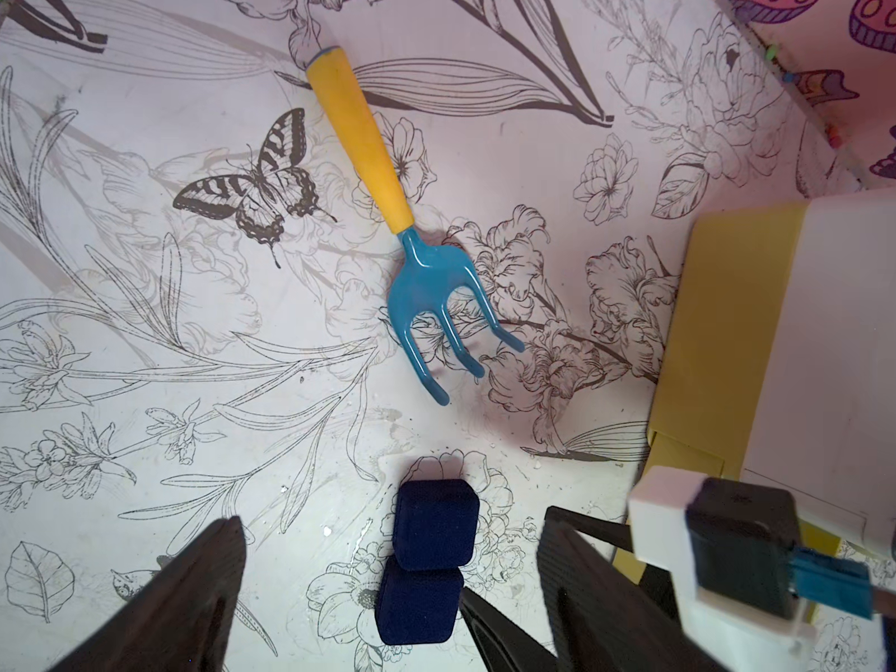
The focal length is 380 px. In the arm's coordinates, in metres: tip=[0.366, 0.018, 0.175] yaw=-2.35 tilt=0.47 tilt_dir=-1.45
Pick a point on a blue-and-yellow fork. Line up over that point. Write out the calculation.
Blue-and-yellow fork: pixel (427, 292)
Where the gripper would land: (319, 383)
Gap right in the picture: about 0.075 m
Gap up in the picture: about 0.057 m
Picture right, in the arm's axes = (cos(yaw), sin(yaw)) = (cos(-2.35), sin(-2.35)) = (-0.703, -0.711)
Picture up, in the arm's axes = (-sin(yaw), cos(yaw)) = (0.711, -0.703)
Move = gap right * picture right + gap up * picture up = 0.075 * (-0.703, -0.711) + 0.057 * (0.711, -0.703) = (-0.012, -0.093) m
Goal = tip + move = (0.366, 0.018) + (-0.012, -0.093) = (0.354, -0.075) m
Length of the move = sqrt((-0.012)^2 + (-0.093)^2) = 0.094 m
Already lined up (within 0.02 m)? 0.094 >= 0.02, so no
